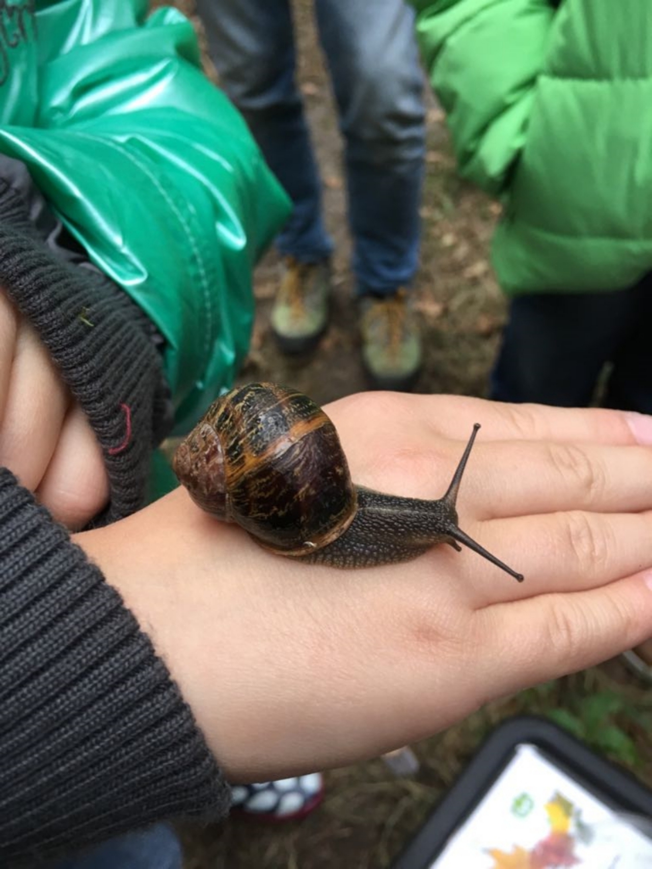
What depth would a depth sensor at the camera report for the hiking boot @ (x=390, y=340)? No need to be exact.
Answer:
2.1 m.
In terms of distance to the camera, which is greater: the point at (x=225, y=25) or the point at (x=564, y=629)?
Answer:
The point at (x=225, y=25).
Compute the norm of the vector from the hiking boot @ (x=390, y=340) to the point at (x=598, y=31). No need to be exact.
Answer:
1.0 m.
